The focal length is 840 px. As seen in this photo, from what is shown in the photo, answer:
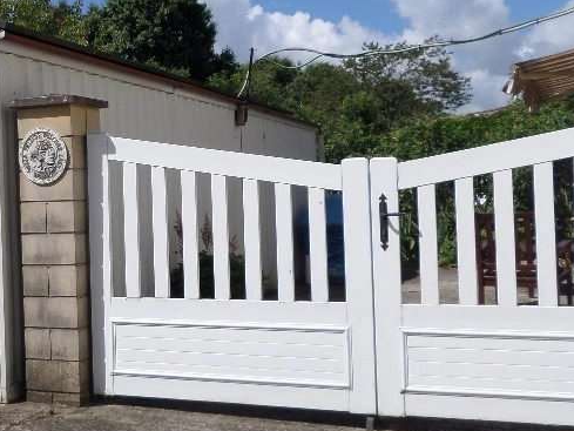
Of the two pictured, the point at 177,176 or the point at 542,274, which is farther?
the point at 177,176

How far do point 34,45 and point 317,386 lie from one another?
2.96 metres

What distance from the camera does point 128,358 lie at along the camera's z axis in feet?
17.3

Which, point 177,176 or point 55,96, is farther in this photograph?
point 177,176

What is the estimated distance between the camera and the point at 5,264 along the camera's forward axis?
208 inches

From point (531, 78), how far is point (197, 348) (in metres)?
4.63

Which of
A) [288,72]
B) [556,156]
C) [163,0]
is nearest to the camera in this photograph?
[556,156]

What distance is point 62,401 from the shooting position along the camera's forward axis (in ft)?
17.3

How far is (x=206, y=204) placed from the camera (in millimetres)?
9220

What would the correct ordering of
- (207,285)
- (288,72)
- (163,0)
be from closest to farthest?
(207,285) < (163,0) < (288,72)

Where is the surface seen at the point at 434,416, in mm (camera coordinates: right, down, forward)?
(794, 1098, 4804)

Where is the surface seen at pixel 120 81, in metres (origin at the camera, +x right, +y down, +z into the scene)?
(-1.43, -1.15, 7.05)

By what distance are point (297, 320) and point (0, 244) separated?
1.97 metres

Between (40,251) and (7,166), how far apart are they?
0.61 metres

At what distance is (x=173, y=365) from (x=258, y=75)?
2427 cm

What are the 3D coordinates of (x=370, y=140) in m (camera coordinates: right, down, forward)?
(1.56, -1.45, 16.44)

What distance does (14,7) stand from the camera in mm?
19843

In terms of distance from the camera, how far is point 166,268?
16.9 feet

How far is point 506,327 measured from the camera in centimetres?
468

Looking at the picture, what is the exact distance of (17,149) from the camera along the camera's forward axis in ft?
17.4

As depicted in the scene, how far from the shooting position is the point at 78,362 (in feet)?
17.1

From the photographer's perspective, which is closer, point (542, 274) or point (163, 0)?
point (542, 274)

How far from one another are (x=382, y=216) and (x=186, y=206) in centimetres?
118
